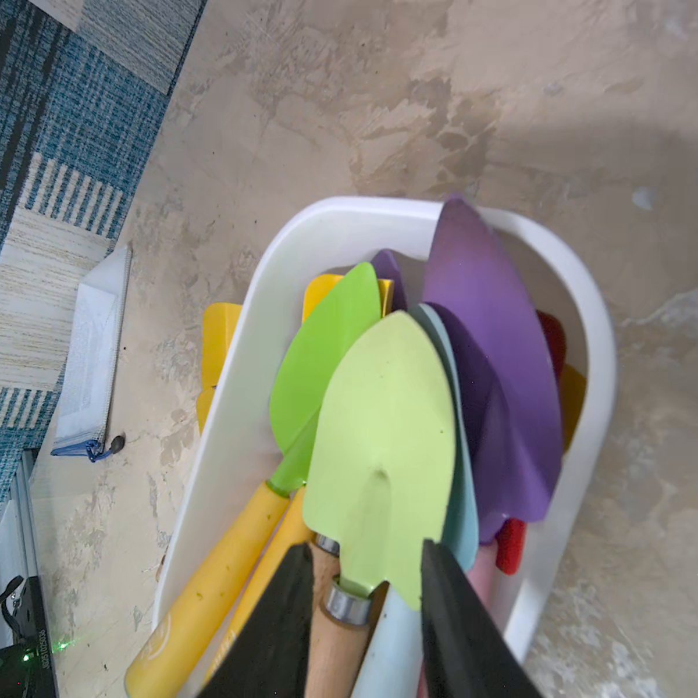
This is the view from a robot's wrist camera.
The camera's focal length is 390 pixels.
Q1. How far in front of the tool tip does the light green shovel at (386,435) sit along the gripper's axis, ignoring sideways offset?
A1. 5.6 cm

